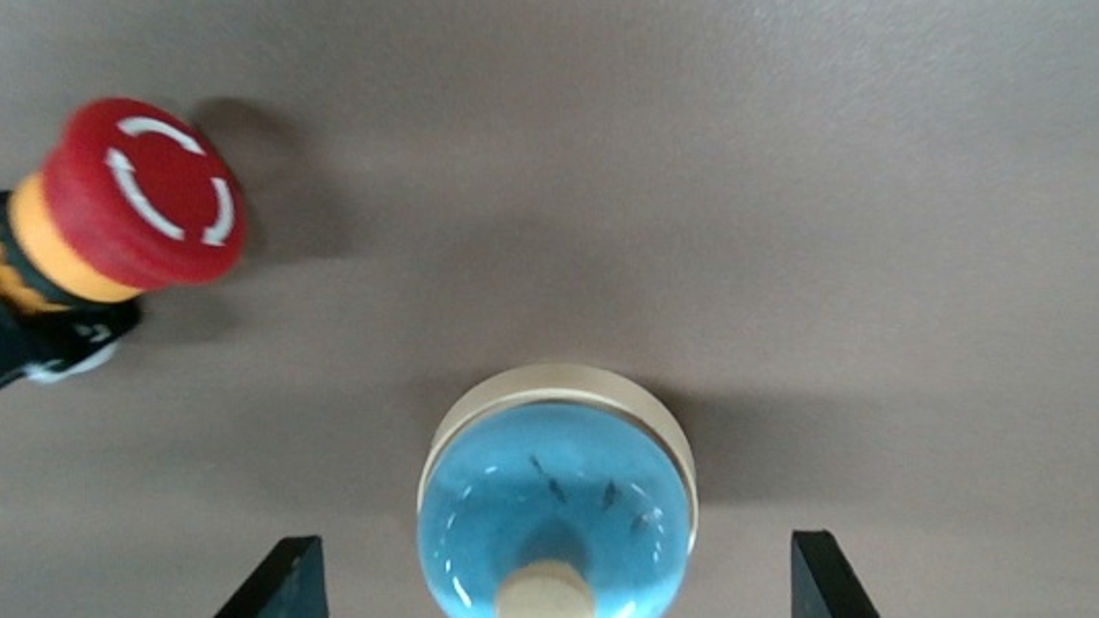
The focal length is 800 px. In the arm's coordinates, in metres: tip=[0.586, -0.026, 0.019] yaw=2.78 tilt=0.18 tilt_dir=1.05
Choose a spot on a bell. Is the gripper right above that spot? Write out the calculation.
Bell: at (558, 519)
Spot straight below the gripper: (557, 548)
Error right in the image ≈ 0.001 m
Error up in the image ≈ 0.011 m
Image right, in the arm's axes = (cos(yaw), sin(yaw)) = (cos(2.78), sin(2.78)) = (-0.935, 0.354)
Image up, in the arm's axes = (-sin(yaw), cos(yaw)) = (-0.354, -0.935)
Move = error right × image right + error up × image up = 0.001 × (-0.935, 0.354) + 0.011 × (-0.354, -0.935) = (-0.005, -0.010) m
Target = tip + move = (0.586, -0.026) + (-0.005, -0.010) = (0.581, -0.036) m
Length of the move = √((-0.005)² + (-0.010)²) = 0.011 m
Lined up (within 0.02 m)? 0.011 < 0.02, so yes
